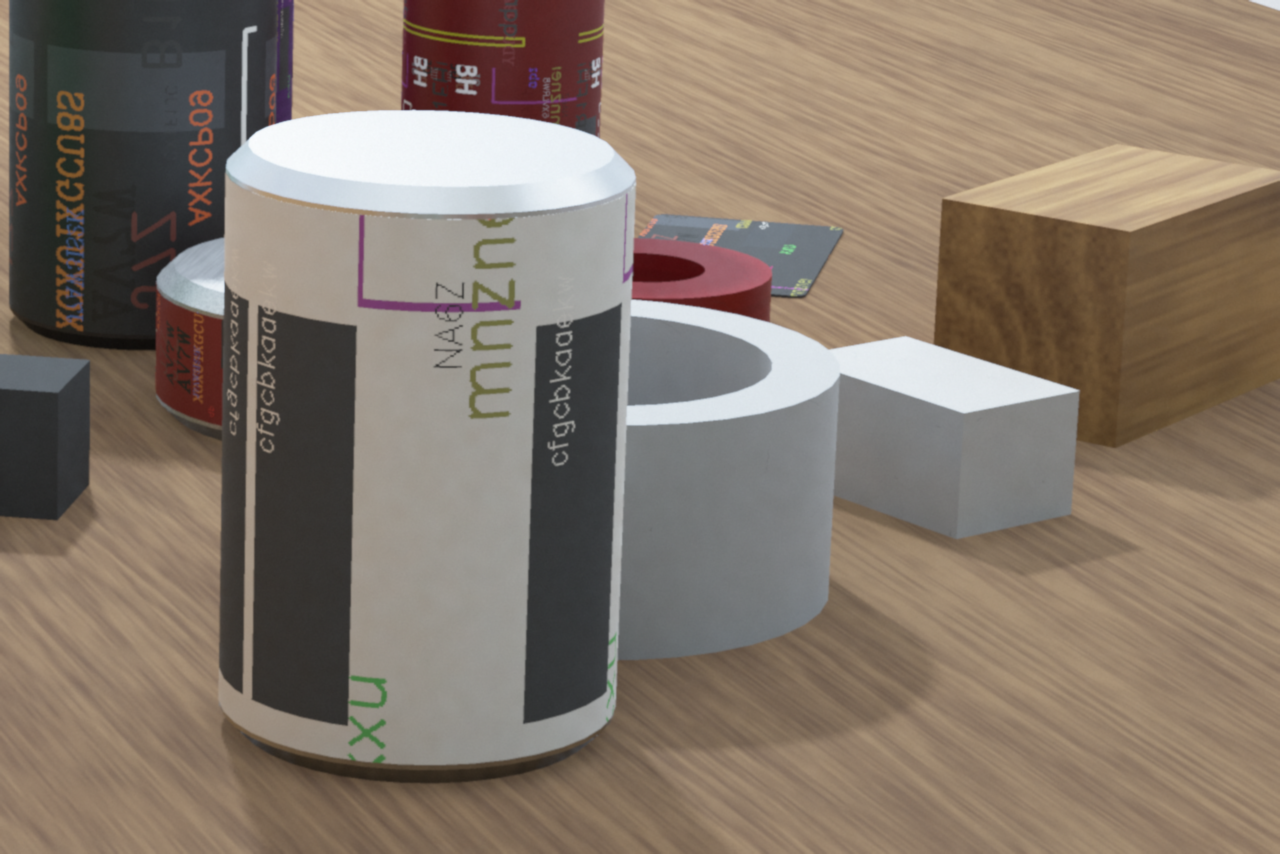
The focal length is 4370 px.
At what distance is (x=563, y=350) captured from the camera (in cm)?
77.1

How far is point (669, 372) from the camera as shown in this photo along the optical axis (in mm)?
930

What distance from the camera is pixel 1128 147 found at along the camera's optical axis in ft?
3.62

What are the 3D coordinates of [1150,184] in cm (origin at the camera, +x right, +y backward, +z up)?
(12.4, -106.1, 5.9)

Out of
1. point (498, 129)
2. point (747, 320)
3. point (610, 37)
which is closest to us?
point (498, 129)

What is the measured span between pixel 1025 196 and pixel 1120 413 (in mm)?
59

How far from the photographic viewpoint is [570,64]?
113.9 centimetres

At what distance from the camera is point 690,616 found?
0.86m

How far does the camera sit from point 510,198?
0.76 m

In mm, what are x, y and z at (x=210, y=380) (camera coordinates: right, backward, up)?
(-98, -993, 11)

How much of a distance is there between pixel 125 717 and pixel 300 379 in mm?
86

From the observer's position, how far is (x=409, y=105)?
1.15 m

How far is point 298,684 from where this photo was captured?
784 mm

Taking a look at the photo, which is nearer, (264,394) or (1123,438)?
(264,394)

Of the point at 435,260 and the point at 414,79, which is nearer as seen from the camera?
the point at 435,260

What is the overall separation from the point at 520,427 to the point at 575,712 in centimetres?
5.8

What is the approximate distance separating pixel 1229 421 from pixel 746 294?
0.405ft
